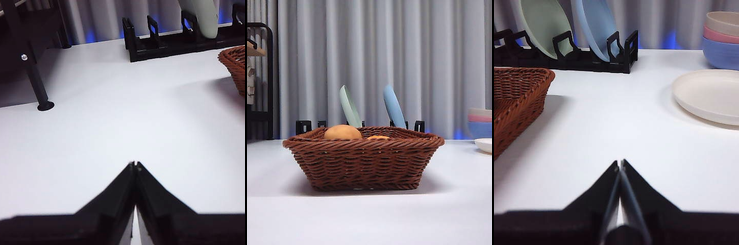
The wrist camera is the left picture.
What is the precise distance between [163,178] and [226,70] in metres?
0.314

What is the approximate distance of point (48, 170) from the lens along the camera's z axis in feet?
0.962

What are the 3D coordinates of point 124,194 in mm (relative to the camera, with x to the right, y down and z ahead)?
(1, 28, 92)

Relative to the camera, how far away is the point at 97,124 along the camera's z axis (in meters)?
0.362

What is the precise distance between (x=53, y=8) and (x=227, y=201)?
0.684 m

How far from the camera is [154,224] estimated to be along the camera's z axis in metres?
0.074

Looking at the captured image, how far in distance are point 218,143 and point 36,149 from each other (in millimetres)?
246

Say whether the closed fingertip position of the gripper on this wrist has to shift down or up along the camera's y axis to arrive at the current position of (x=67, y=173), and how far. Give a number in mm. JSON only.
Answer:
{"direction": "down", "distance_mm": 35}

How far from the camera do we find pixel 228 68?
34.2 cm

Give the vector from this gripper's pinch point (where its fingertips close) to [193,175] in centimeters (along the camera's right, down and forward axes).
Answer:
(7.2, 3.2, 12.4)

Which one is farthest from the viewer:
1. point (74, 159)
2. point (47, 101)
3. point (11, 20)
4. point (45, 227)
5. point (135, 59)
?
point (135, 59)

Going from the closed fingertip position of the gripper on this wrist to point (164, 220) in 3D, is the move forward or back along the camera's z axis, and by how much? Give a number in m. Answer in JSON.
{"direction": "back", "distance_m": 0.072}

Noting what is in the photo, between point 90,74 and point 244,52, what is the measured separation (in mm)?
316

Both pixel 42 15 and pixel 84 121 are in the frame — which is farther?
pixel 42 15

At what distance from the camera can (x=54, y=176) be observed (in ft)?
0.931

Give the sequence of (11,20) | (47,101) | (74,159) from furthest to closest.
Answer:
(47,101), (11,20), (74,159)

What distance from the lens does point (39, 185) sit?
0.903 feet

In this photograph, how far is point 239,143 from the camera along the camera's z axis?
288mm

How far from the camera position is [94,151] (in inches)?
12.26

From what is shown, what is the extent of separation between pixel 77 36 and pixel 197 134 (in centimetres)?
57.0

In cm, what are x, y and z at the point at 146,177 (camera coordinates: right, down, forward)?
(1.1, 2.5, 10.7)

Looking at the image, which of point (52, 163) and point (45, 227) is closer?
point (45, 227)

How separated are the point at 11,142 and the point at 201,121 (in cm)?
28.2

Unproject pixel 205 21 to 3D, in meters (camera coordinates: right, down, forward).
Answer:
(0.187, -0.227, 0.516)

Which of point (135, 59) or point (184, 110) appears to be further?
point (135, 59)

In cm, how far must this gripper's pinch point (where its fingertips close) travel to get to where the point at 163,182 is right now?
13.4

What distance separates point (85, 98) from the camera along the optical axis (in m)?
0.440
